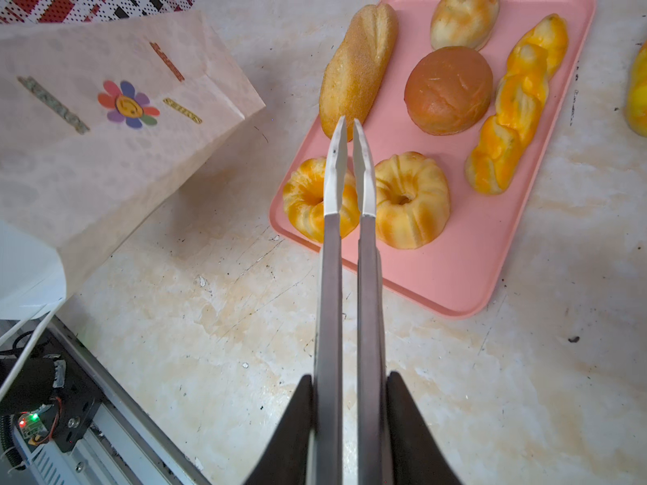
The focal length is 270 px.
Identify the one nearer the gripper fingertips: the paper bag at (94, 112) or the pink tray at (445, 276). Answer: pink tray
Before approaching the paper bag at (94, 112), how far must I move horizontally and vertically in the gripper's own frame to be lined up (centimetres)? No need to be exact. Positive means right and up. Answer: (-19, +7)
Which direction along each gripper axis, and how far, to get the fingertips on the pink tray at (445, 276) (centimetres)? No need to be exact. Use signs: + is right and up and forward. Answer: (+10, -6, +16)
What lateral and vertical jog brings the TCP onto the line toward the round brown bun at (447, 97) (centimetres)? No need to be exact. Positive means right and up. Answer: (+11, +8)
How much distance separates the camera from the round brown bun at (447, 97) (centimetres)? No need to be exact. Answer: 28
